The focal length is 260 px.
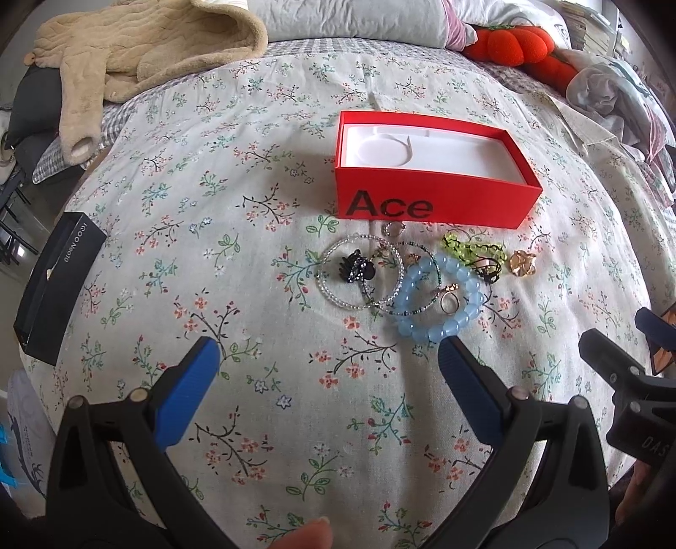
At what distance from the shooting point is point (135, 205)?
0.250 m

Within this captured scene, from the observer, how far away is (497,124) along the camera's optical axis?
32.6cm

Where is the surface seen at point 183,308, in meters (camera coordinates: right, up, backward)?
(-0.116, -0.035, -0.185)

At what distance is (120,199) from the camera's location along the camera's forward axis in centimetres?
26.1

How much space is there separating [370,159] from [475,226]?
0.370 feet

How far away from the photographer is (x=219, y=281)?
0.199 meters

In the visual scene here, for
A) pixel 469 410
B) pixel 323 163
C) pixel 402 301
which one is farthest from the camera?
pixel 323 163

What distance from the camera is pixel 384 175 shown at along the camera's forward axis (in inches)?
6.88

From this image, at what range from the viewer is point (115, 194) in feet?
0.883

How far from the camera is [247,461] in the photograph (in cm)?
12.7

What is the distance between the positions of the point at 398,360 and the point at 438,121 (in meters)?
0.221

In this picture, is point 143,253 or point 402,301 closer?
point 402,301

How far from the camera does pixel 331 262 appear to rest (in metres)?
0.205

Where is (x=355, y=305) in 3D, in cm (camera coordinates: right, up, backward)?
(2.1, -2.9, -18.6)

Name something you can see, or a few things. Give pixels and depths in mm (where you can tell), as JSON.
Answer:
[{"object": "black clip", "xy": [357, 265], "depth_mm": 189}, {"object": "green bead bracelet", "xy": [469, 249]}, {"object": "blue bead bracelet", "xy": [460, 312]}, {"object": "black box", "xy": [55, 287]}, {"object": "beige fleece garment", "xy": [126, 55]}, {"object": "clear bead bracelet", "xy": [333, 291]}]

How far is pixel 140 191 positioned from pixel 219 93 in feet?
0.891

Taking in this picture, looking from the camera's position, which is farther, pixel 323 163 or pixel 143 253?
pixel 323 163

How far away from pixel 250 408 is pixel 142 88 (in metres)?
0.820
